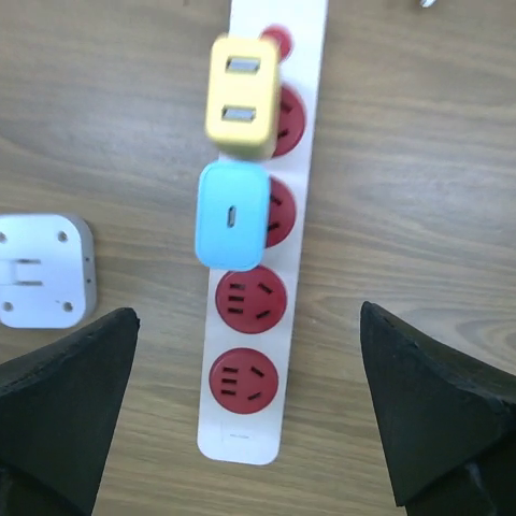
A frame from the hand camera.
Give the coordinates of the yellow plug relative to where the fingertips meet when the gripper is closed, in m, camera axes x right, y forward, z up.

-0.002, 0.012, 0.076

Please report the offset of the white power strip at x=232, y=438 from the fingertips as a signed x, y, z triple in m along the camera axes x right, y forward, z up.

-0.011, 0.080, -0.077

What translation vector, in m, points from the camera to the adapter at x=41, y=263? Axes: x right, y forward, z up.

-0.124, 0.237, -0.002

